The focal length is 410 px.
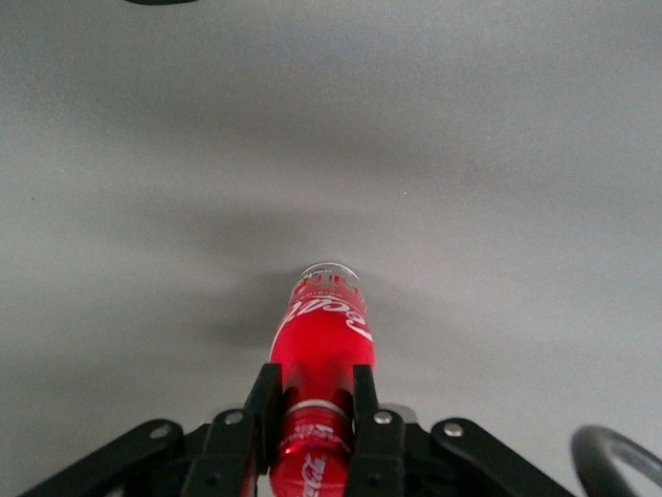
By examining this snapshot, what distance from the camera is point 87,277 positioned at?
287 millimetres

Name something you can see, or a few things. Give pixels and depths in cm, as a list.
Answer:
- bottle (322, 321): 17.9 cm

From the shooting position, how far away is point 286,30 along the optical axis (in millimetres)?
261

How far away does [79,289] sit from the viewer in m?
0.289

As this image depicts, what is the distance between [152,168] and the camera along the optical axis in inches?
10.81

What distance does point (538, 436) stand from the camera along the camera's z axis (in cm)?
32.1

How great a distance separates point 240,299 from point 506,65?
0.245m

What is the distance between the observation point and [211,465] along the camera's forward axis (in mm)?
84

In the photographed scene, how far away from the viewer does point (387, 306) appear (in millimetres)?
297

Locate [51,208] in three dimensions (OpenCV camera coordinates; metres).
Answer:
(-0.192, -0.028, 0.278)

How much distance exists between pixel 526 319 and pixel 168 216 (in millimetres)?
272

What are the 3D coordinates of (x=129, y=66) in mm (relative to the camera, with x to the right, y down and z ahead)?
(-131, -118, 262)

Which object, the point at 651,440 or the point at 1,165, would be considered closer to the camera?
the point at 1,165

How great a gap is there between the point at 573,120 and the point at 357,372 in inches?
9.74

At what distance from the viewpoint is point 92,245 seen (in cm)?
28.3

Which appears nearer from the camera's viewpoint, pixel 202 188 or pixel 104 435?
pixel 202 188

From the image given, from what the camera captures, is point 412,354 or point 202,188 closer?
point 202,188

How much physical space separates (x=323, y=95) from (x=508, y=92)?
4.97 inches
